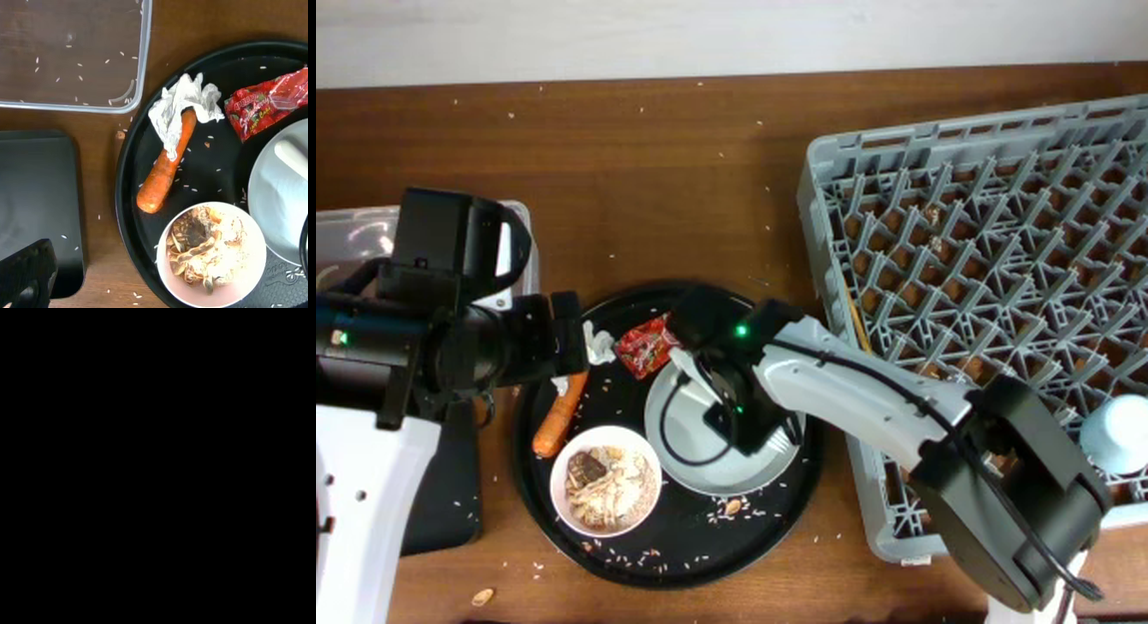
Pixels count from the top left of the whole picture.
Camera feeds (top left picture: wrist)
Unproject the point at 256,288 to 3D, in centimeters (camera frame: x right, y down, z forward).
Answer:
(13.1, 17.4, 34.0)

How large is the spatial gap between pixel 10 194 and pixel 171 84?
232mm

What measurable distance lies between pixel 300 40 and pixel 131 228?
31.0 cm

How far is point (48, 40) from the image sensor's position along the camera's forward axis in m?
0.345

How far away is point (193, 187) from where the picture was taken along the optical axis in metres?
0.339

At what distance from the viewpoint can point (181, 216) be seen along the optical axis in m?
0.314

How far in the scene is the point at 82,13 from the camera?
339 mm

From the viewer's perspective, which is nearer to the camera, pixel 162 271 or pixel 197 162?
pixel 162 271

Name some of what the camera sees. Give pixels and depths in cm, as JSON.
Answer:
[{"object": "white bowl", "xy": [210, 249], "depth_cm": 31.6}]

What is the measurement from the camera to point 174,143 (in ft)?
1.007

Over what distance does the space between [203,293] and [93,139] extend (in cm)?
22.2

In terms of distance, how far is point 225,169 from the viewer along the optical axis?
0.335 m

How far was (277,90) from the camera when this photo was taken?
31.6 cm

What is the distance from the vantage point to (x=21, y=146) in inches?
13.85

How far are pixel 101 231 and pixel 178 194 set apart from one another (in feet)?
0.349

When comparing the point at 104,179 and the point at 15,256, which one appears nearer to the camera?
the point at 15,256

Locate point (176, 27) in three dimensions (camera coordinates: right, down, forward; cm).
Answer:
(2.8, -15.2, 33.3)

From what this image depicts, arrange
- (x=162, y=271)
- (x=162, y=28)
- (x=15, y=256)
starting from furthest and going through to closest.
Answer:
1. (x=162, y=28)
2. (x=162, y=271)
3. (x=15, y=256)
